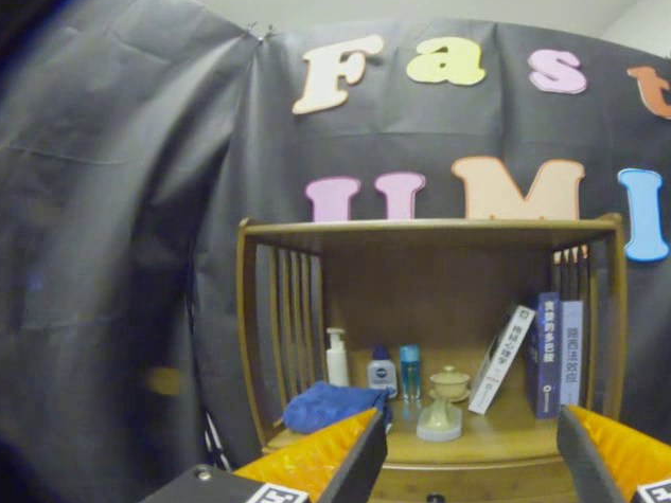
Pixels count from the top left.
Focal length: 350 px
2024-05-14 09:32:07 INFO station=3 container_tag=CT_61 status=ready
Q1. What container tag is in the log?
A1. The container tag in the log is CT_61.

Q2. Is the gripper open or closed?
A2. It's open.

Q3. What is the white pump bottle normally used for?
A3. It is normally used for dispensing a liquid such as lotion or soap.

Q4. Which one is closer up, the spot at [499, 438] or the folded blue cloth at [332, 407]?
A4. the spot at [499, 438]

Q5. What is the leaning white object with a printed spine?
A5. It is a book.

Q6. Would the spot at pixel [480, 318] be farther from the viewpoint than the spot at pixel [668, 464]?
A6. yes

